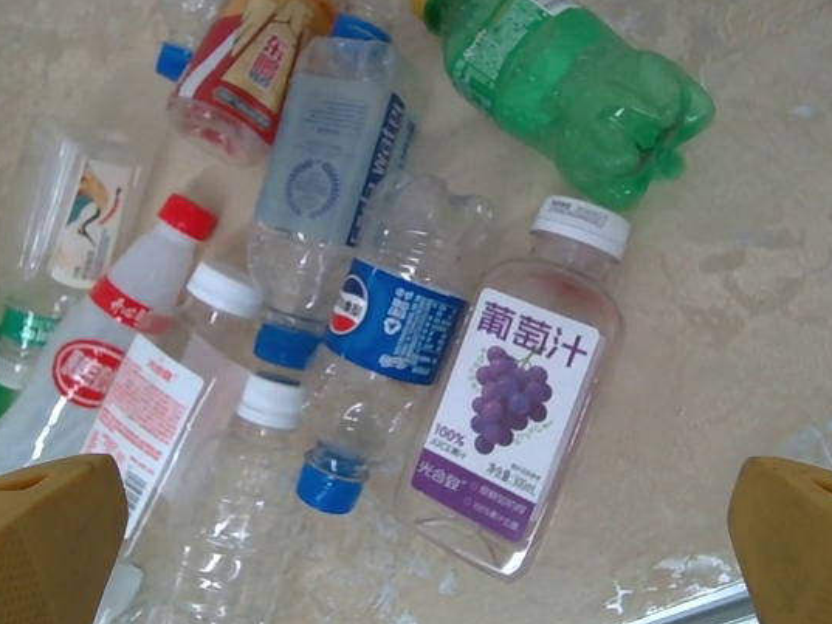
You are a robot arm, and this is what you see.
The way the green bottle @ (606, 107) must go, vertically in the frame, to land at the grape-juice bottle @ (479, 486) is down.
Horizontal move in the image needed to bring the grape-juice bottle @ (479, 486) to the green bottle @ (606, 107): right.
